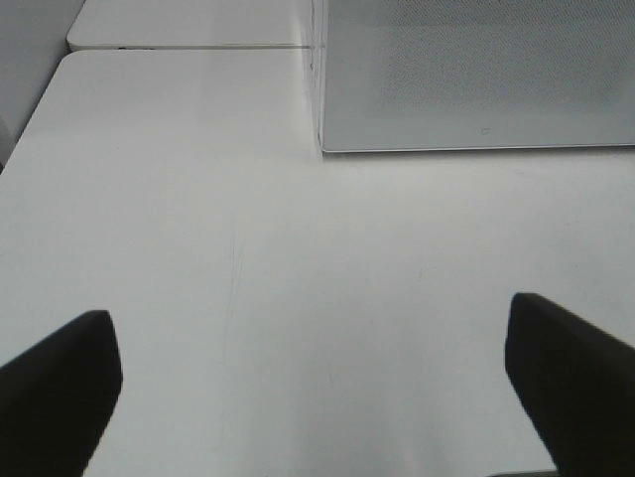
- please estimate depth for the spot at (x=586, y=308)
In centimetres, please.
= 42.8
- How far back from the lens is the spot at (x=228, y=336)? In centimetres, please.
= 41.1
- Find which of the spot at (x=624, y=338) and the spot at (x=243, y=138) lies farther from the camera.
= spot at (x=243, y=138)
